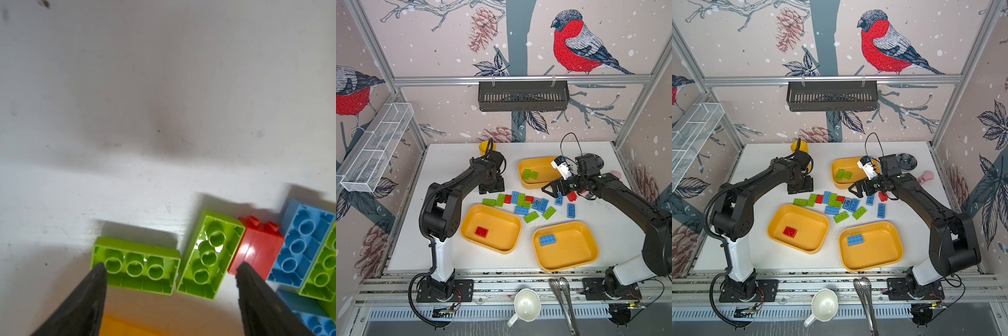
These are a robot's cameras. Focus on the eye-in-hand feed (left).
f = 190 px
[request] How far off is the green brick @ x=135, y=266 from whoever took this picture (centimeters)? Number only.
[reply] 14.7
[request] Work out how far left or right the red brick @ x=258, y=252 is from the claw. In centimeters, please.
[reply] right: 6.7
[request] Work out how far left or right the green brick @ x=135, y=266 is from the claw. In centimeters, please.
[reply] left: 2.6
